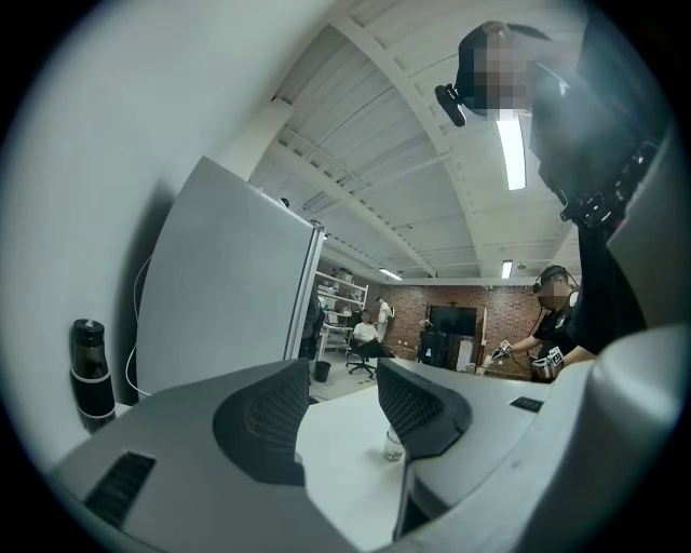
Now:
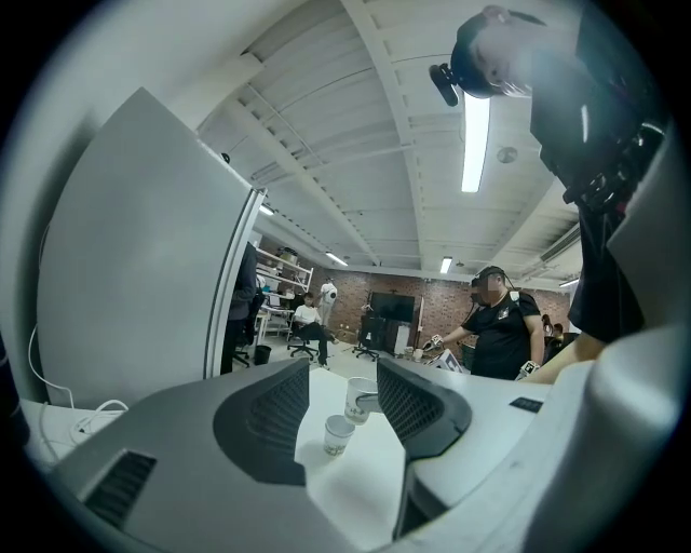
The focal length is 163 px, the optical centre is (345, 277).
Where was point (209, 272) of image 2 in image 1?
[286, 302]
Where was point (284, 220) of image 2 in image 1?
[337, 242]
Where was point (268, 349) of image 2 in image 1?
[327, 365]
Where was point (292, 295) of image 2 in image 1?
[349, 312]
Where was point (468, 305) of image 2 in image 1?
[534, 311]
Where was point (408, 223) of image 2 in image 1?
[460, 229]
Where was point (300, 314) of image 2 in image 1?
[359, 332]
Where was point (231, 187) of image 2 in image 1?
[295, 228]
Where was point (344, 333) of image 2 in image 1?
[403, 349]
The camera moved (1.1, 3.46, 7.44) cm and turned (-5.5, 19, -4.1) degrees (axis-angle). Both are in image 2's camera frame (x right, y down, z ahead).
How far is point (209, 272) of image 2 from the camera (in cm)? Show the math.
Match in image 1: (286, 302)
Lens distortion: too large to triangulate
Depth by eye ≈ 43.4 cm
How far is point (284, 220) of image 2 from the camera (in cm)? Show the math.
Match in image 1: (337, 242)
Lens distortion: small
With the camera's turn undone = (337, 242) rotated by (5.5, -19, 4.1) degrees = (282, 219)
Parallax in x = 282 - 284 = -2 px, too small to triangulate
Depth by eye ≈ 395.1 cm
